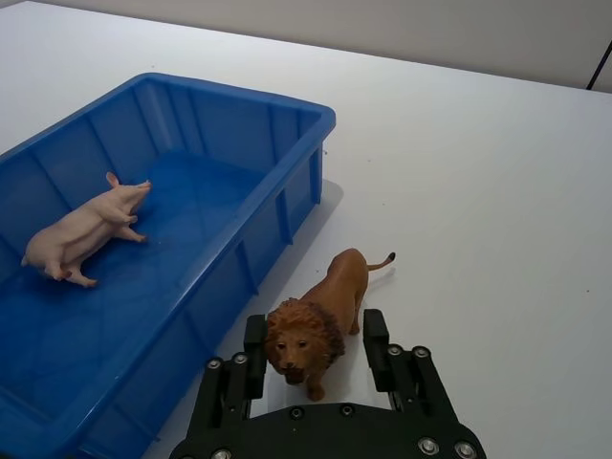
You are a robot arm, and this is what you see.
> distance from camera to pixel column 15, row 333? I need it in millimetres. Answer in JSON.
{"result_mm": 227}
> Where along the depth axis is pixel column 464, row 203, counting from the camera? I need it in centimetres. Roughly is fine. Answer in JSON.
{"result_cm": 29}
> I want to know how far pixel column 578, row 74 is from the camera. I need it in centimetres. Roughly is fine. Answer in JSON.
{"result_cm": 40}
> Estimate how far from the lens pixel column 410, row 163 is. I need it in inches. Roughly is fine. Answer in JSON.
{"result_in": 13}
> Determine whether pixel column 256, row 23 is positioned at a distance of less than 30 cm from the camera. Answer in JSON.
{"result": false}
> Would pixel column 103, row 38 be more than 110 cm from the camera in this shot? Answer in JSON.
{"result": false}
